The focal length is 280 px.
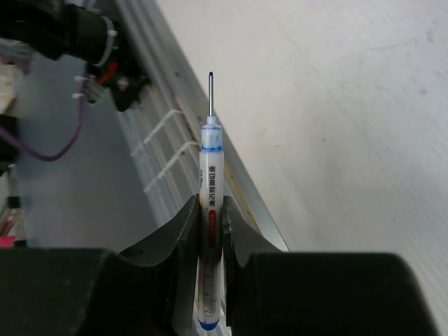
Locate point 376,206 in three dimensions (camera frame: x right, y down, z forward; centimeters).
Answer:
(10.0, 2.2, 17.9)

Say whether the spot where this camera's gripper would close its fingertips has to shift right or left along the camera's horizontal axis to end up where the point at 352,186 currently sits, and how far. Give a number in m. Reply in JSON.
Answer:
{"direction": "right", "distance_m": 0.095}

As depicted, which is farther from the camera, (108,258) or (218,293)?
(218,293)

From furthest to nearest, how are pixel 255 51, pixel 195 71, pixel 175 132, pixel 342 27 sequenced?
pixel 175 132 → pixel 195 71 → pixel 255 51 → pixel 342 27

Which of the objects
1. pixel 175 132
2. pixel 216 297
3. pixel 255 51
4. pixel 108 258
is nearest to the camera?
pixel 108 258

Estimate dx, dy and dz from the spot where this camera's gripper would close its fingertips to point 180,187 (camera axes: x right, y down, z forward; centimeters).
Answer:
(-4.1, 0.0, 15.0)

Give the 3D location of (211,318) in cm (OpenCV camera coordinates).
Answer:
(-0.6, 6.9, 12.8)

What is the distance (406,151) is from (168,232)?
0.156 metres

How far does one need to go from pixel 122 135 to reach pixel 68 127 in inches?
7.09

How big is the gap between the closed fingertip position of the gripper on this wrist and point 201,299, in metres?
0.048

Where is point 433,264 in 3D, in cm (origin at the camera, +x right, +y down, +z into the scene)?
(12.3, 5.5, 16.0)

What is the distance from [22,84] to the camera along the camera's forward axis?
0.659 meters

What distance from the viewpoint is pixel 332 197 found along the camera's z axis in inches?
7.75

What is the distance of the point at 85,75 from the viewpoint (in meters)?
0.445

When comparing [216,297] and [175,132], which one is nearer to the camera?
[216,297]

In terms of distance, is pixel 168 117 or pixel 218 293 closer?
pixel 218 293

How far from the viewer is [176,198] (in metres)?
0.304

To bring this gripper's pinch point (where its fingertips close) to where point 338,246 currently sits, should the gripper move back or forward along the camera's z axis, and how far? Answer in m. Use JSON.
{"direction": "forward", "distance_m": 0.044}

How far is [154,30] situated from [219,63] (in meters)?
0.128

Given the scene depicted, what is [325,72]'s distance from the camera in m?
0.202

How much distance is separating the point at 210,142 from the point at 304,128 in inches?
4.31

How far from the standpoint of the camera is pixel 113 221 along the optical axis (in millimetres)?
384

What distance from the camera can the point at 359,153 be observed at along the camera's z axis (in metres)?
0.186

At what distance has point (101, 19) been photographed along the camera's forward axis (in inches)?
13.82

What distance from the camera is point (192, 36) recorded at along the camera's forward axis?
0.957 feet

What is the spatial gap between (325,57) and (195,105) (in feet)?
0.453

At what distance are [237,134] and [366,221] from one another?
0.127 metres
